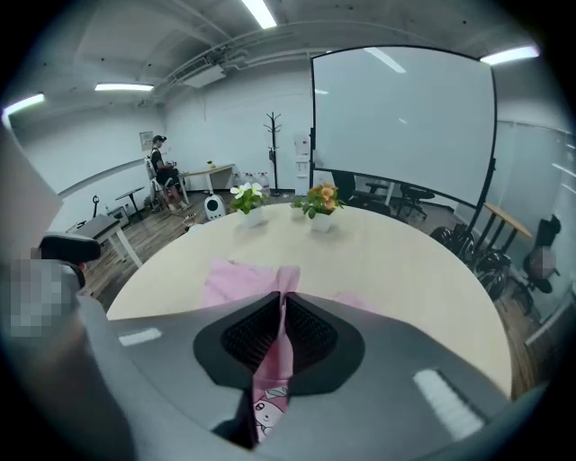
Query: What depth does the camera see the surface at x=223, y=106 at?
1: 239.9 centimeters 2: 100.5 centimeters 3: 155.3 centimeters
Result: 1
Query: Distance of the surface at x=391, y=190 from the lens?
1: 212.7 centimeters 2: 98.1 centimeters
Result: 1
Query: Tell me the distance from the camera to the surface at x=217, y=296.
1: 12.4 centimeters 2: 21.0 centimeters
Result: 2
